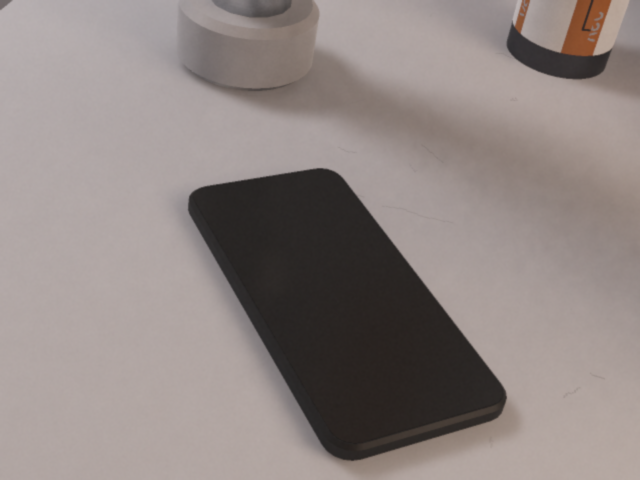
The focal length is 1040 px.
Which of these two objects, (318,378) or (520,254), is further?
(520,254)

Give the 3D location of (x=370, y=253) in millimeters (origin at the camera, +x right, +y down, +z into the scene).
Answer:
(20, 5, 420)

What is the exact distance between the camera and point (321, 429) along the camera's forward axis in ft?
1.136

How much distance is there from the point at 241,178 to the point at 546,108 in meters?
0.183

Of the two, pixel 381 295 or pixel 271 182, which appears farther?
pixel 271 182

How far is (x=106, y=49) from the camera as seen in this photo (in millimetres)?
532

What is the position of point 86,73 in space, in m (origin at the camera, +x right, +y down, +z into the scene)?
(-0.115, -0.082, 0.512)

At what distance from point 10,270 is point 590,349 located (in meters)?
0.226

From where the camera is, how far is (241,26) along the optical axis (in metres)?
0.498

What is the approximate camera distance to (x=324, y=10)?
60.1 cm

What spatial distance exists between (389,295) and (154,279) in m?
0.091

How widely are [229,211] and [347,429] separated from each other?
4.76 inches

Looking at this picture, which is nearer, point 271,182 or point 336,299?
point 336,299

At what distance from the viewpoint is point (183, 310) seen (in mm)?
391

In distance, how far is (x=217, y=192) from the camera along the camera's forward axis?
438 millimetres

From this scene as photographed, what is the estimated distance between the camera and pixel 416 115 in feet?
1.722

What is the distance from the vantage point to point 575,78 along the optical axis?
0.578 meters
